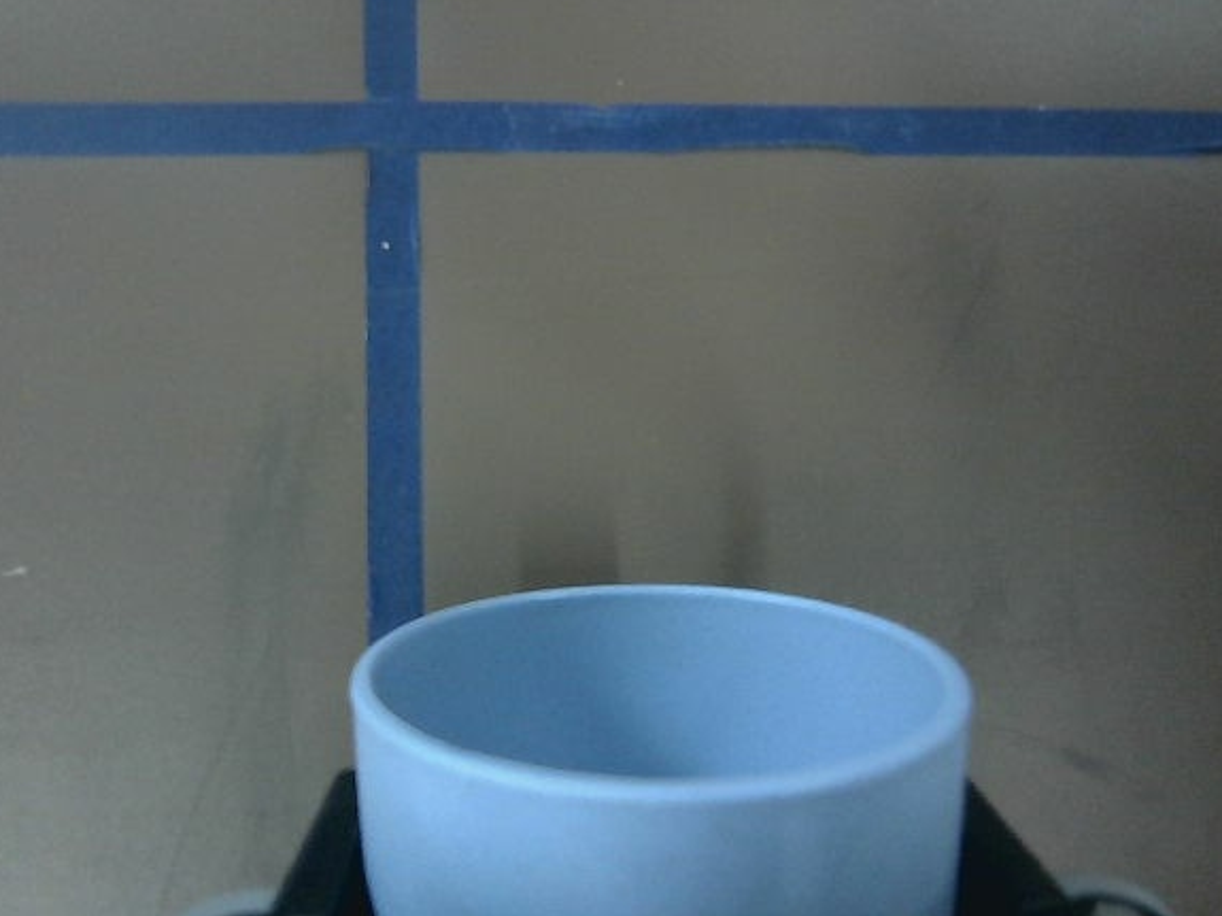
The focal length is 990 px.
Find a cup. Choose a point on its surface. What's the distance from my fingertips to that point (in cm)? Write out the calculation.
Where the fingertips would meet: pixel (641, 801), depth ≈ 16.0 cm
Cup: pixel (749, 713), depth ≈ 17.8 cm
Forward = object depth - fingertip depth = 17.8 - 16.0 = 1.8 cm
Right of the fingertips ≈ 2.1 cm
Down from the fingertips ≈ -1.0 cm
Straight-line distance = sqrt(forward^2 + right^2 + down^2) = sqrt(1.8^2 + 2.1^2 + (-1.0)^2) = 2.9 cm
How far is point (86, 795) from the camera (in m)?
0.172
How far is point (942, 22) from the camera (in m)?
0.199
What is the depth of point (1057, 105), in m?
0.199
